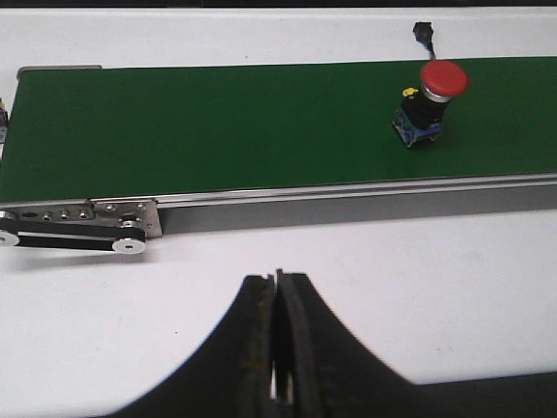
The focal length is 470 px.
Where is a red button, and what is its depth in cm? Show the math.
Position in the image: (444, 78)
Edges: (421, 78), (468, 78)
Span in pixels = 468 - 421 = 47 px
Real span ≈ 3.8 cm
Distance from the camera = focal length × real span / span in pixels = 470 × 3.8 / 47 = 38.0 cm
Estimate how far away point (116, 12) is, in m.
0.604
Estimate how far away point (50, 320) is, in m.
0.399
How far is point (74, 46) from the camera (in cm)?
56.7
